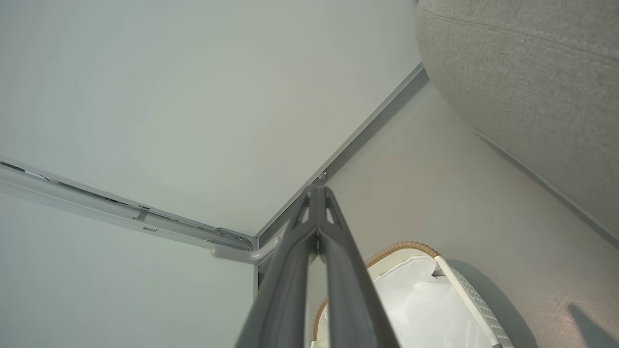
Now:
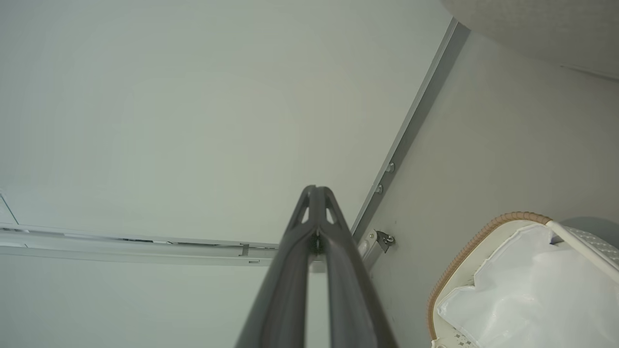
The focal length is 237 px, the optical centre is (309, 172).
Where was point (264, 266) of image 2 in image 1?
[161, 237]
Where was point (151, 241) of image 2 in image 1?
[22, 170]
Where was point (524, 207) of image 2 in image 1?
[419, 241]
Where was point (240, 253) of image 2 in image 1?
[135, 216]
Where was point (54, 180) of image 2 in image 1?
out of view
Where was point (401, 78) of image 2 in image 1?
[359, 98]
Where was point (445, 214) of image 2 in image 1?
[355, 231]
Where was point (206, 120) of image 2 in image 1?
[148, 55]
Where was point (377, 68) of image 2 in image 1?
[343, 81]
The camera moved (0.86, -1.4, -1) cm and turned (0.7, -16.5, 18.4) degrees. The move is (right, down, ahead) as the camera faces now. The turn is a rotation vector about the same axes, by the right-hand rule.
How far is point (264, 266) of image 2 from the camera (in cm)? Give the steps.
In image 1: (161, 237)
Lens distortion: small
With the camera's turn undone = (161, 237) rotated by (-0.7, 16.5, -18.4) degrees = (266, 262)
Disparity in y = 262 - 266 = -4 px, too small to triangulate
Estimated depth ≈ 81.2 cm
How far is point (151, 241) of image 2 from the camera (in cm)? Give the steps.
In image 1: (22, 170)
Lens distortion: too large to triangulate
Estimated depth ≈ 83.3 cm
